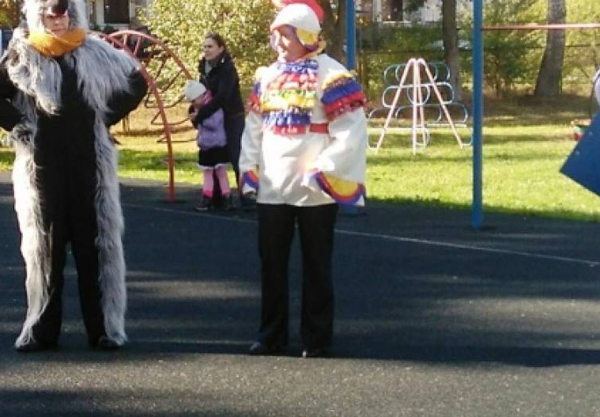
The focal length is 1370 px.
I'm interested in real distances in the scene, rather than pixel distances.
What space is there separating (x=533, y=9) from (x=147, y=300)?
3346 cm

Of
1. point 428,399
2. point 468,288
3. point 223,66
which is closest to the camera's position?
point 428,399

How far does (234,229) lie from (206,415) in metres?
6.46

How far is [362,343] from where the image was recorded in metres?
7.64

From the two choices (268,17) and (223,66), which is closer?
(223,66)

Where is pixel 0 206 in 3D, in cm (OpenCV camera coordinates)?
(-317, -3, 1459)

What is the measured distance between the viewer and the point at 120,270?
7.44 metres

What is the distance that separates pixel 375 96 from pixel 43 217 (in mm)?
27307

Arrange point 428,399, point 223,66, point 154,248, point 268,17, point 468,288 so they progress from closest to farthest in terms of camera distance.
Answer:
point 428,399, point 468,288, point 154,248, point 223,66, point 268,17

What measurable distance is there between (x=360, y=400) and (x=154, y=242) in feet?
18.4

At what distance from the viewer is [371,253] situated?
36.3 feet

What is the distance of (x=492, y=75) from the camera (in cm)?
3723

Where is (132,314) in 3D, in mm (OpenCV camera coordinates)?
(-1040, 657, 8574)

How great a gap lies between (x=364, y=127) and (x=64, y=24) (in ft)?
5.41

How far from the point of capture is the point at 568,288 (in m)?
9.44

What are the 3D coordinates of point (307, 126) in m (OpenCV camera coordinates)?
(0.04, -0.43, 7.10)

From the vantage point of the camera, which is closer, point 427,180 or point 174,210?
point 174,210

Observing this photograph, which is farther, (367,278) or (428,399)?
(367,278)

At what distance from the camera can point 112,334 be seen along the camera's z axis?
7511mm

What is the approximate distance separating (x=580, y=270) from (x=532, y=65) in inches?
1091

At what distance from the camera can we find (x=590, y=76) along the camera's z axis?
3689 cm

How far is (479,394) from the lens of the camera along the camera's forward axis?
21.2ft

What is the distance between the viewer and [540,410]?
20.2 ft
